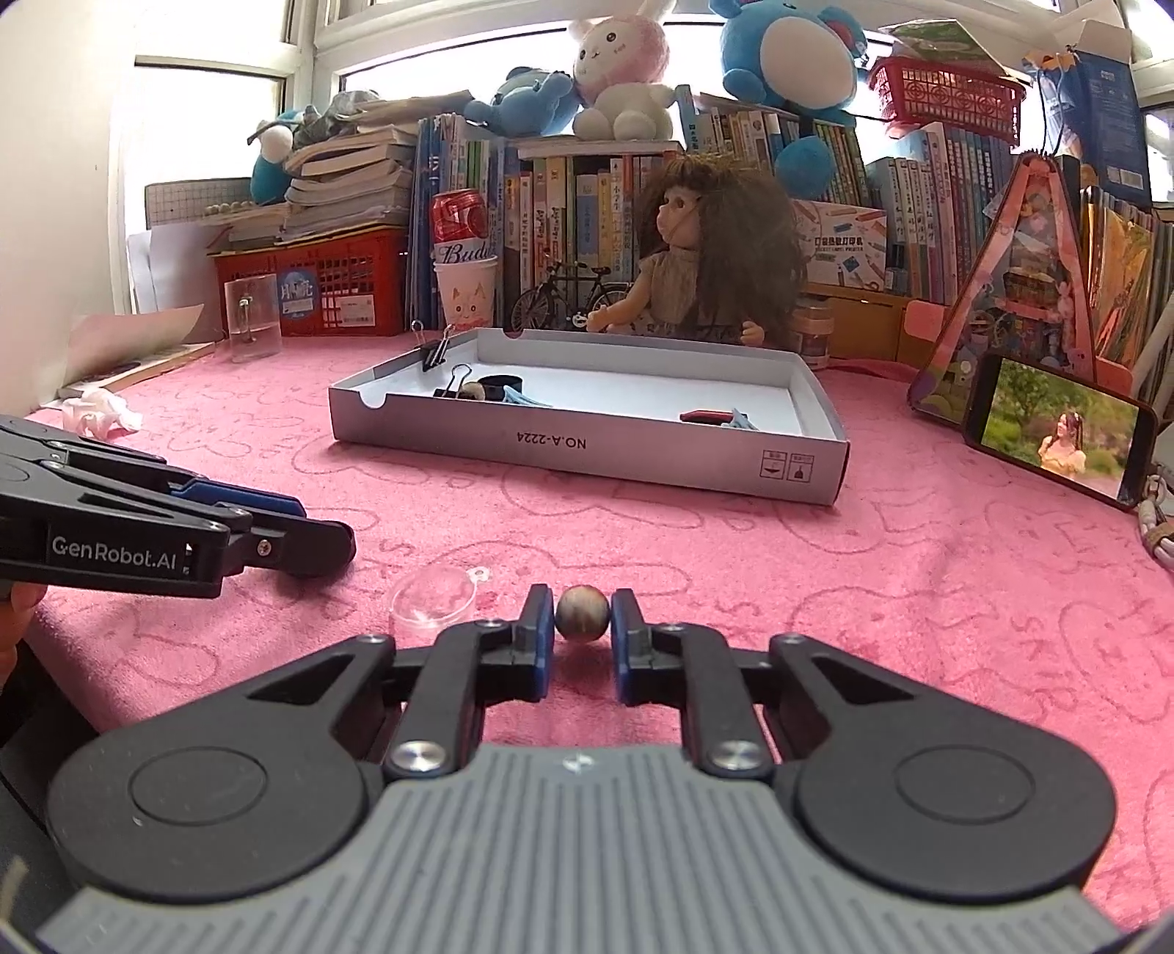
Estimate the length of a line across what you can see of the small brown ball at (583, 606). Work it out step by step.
Real span ≈ 1.6 cm
Edge pixels: (583, 585), (583, 642)
Span in the image = 642 − 585 = 57 px
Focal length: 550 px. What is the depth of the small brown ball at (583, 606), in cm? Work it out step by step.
Depth = focal length × real span / span in the image = 550 × 1.6 / 57 = 15.4 cm
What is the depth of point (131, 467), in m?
0.154
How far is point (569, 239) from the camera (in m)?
0.647
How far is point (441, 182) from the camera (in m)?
0.615
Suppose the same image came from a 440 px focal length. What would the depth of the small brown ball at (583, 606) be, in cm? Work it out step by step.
Depth = focal length × real span / span in the image = 440 × 1.6 / 57 = 12.4 cm
